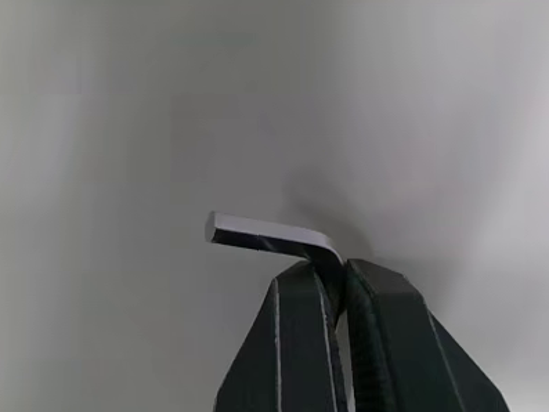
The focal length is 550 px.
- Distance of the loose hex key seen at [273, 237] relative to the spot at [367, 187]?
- 0.7 inches.
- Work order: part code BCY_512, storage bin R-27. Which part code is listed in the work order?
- The part code listed is BCY_512.
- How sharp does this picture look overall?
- The picture looks rather soft and slightly blurry, with little fine detail.
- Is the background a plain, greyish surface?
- Yes, the background is a plain, greyish surface.
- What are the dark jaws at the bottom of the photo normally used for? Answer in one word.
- Gripping
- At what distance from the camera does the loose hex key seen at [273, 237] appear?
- 3.6 inches.
